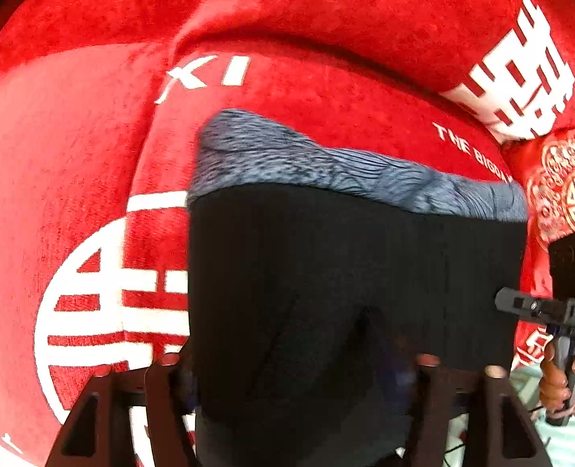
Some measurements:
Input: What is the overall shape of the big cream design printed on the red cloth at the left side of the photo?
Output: It is rounded, with a curved outer edge and straight bars inside.
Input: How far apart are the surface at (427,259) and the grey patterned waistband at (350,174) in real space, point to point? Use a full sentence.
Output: Measured point to point, the surface at (427,259) and the grey patterned waistband at (350,174) are 6.8 cm apart.
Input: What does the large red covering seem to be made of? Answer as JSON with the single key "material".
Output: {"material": "soft fabric"}
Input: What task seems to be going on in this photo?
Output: A robot seems to be handling or folding a dark piece of clothing on a soft surface.
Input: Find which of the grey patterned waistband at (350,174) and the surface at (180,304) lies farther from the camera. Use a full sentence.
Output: Between the grey patterned waistband at (350,174) and the surface at (180,304), the greater distance from the camera belongs to the surface at (180,304).
